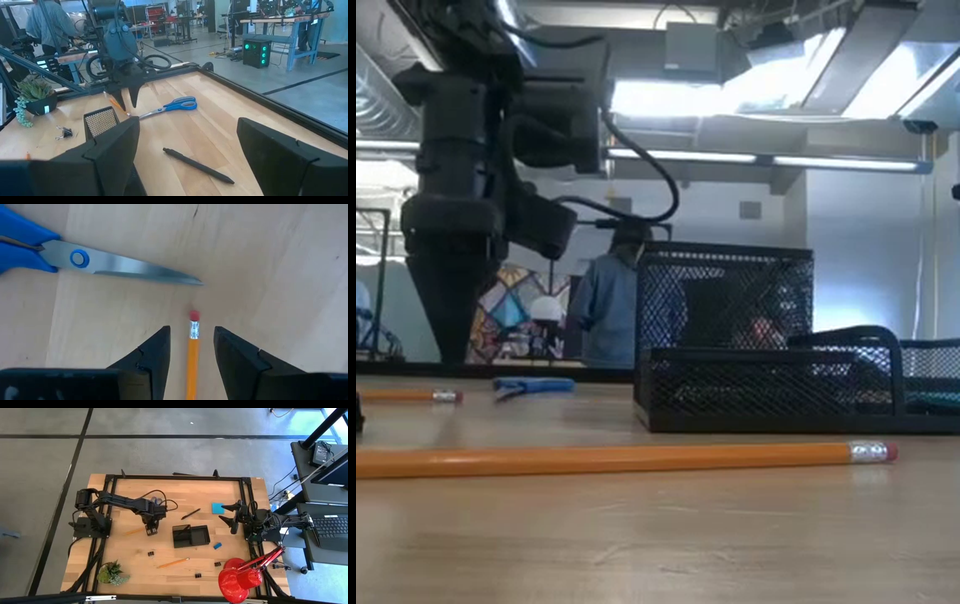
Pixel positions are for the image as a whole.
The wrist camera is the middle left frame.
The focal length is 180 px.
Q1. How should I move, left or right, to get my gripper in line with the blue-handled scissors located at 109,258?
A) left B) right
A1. A

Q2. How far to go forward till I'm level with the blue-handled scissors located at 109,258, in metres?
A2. 0.016 metres

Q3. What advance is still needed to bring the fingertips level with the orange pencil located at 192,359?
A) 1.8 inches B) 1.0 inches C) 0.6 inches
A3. C

